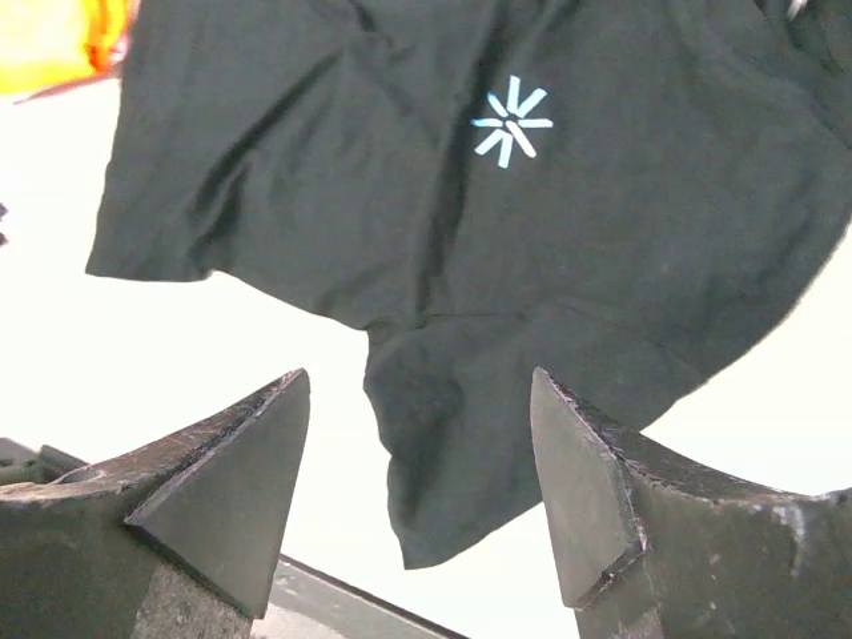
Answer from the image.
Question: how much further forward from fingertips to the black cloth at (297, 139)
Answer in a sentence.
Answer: Measured along the approach axis, the fingertips are short of the black cloth by 11 in.

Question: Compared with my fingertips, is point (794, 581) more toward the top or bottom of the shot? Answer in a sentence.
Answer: Point (794, 581) is closer to the bottom edge than the fingertips.

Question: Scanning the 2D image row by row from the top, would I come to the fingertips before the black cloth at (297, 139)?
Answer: No.

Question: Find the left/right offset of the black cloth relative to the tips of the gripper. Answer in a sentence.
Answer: Seen from the wrist camera, the black cloth is offset from the fingertips by 4 in to the left.

